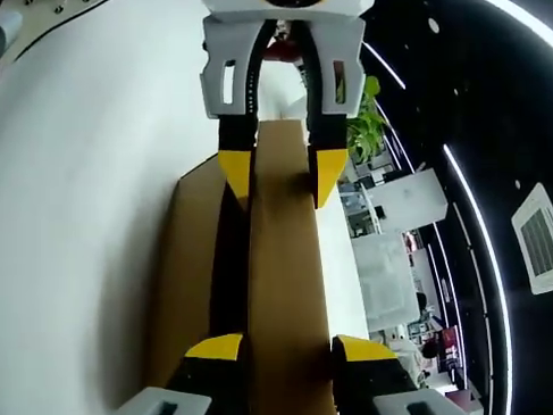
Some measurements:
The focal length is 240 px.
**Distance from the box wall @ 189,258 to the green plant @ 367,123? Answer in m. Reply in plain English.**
0.651m

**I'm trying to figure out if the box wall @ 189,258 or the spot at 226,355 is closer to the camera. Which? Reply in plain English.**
It's the spot at 226,355.

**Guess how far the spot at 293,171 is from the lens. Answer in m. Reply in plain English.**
0.171m.

